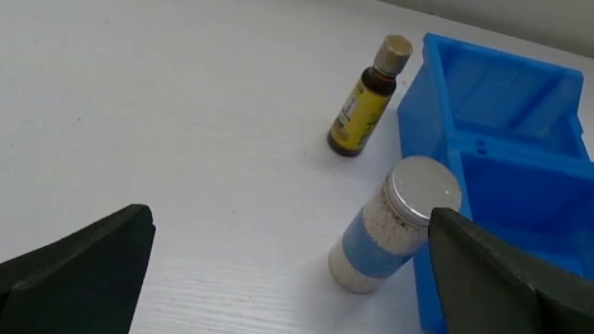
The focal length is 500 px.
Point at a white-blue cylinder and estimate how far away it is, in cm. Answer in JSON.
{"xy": [391, 225], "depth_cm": 37.3}
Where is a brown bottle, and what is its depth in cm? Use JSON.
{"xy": [365, 100], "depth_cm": 49.4}
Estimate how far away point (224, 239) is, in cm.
46.1
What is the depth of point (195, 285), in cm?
43.0
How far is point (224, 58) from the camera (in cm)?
59.4
